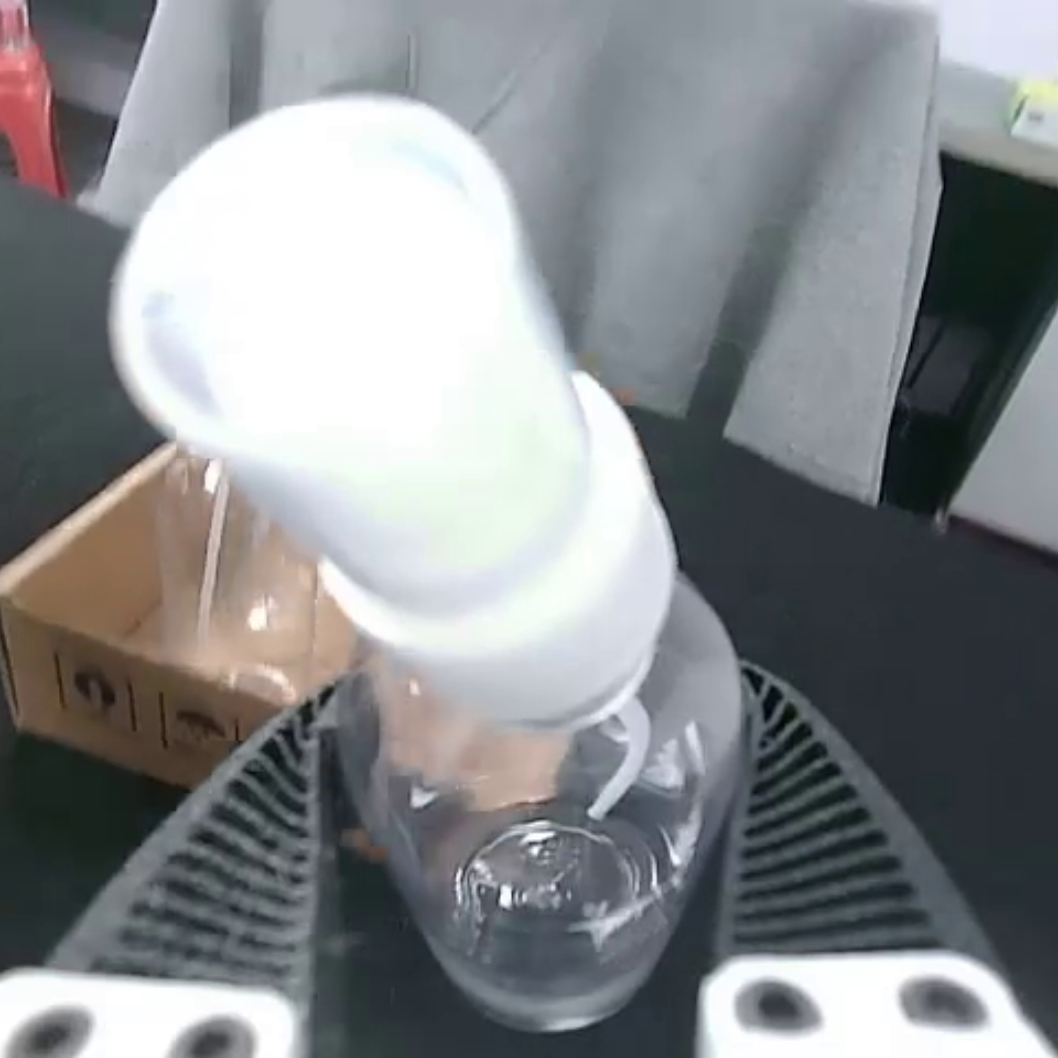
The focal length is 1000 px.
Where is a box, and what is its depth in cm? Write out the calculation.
Pixel: (71, 607)
Edge pixels: (65, 520), (177, 784)
Size in the image = √((177 - 65)² + (784 - 520)²) = 287 px
Physical size ≈ 8.0 cm
Distance from the camera = focal length · physical size / size in the image = 1000 · 8.0 / 287 = 27.9 cm
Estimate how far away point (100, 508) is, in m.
0.29
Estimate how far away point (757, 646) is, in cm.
36.2
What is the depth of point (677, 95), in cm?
58.2
